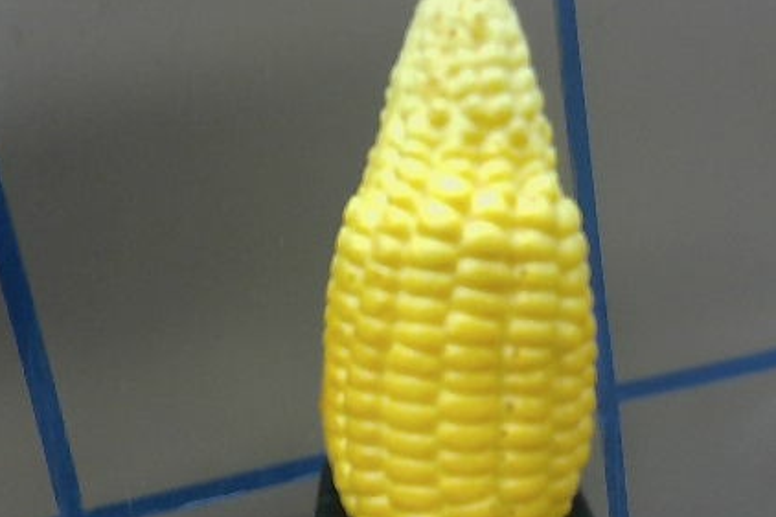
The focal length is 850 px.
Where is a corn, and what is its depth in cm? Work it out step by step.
Location: (458, 339)
Edges: (328, 304), (591, 304)
Size in the image = 591 - 328 = 263 px
Actual size: about 3.9 cm
Distance from the camera = focal length * actual size / size in the image = 850 * 3.9 / 263 = 12.6 cm
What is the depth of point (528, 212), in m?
0.117
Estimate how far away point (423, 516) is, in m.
0.123
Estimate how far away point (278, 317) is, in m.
0.353
